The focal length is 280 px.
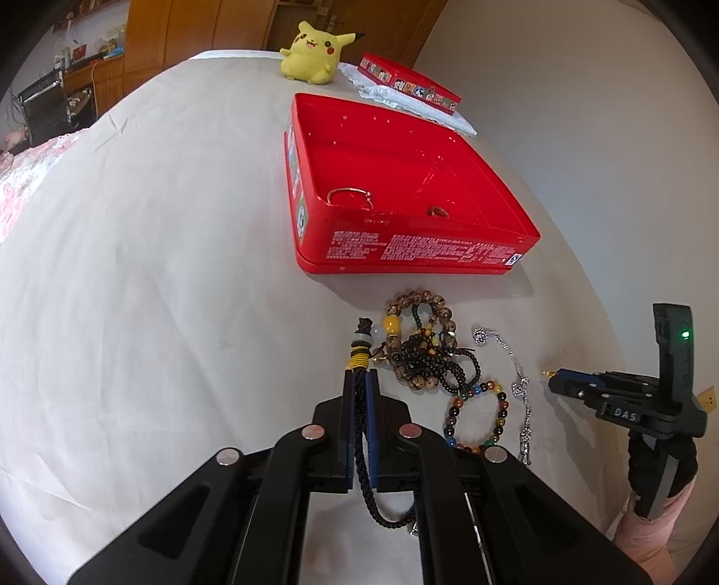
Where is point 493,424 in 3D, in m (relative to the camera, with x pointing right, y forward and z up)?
(0.109, 0.192, -0.096)

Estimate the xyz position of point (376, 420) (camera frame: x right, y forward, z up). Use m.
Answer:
(0.006, 0.089, -0.039)

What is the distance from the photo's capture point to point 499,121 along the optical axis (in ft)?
3.780

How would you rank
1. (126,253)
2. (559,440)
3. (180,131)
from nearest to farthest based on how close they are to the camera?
1. (126,253)
2. (559,440)
3. (180,131)

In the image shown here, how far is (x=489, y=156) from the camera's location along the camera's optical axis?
0.590 metres

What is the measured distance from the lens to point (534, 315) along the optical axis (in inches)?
11.21

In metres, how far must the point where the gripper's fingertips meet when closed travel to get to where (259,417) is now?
0.067

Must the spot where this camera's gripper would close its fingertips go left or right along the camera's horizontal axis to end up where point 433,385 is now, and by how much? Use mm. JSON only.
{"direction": "right", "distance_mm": 52}

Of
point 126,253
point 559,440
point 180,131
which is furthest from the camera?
point 180,131

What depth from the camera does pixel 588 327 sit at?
33.7 centimetres

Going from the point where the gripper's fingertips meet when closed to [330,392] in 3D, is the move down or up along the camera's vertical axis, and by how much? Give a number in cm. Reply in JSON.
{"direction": "down", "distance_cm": 1.9}

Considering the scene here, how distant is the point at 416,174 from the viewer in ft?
1.160

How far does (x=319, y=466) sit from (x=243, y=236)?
0.191 metres

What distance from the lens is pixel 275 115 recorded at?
13.02 inches

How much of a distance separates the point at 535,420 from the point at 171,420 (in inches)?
11.51

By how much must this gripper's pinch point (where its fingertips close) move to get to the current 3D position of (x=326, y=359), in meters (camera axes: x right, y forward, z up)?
(-0.021, 0.047, 0.000)

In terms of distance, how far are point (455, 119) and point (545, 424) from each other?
2.456 ft

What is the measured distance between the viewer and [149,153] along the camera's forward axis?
0.218 metres

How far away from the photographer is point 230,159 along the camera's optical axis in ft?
0.813

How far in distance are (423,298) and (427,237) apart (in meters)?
0.050

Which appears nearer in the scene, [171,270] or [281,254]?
[171,270]

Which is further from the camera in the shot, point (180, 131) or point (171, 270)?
point (180, 131)

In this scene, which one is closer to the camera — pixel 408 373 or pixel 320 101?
pixel 408 373

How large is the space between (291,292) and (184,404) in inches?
4.24

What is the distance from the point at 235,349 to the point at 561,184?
1.346 m

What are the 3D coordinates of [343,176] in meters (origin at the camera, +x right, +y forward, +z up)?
(-0.018, 0.292, 0.150)

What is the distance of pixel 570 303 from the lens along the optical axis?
0.345 metres
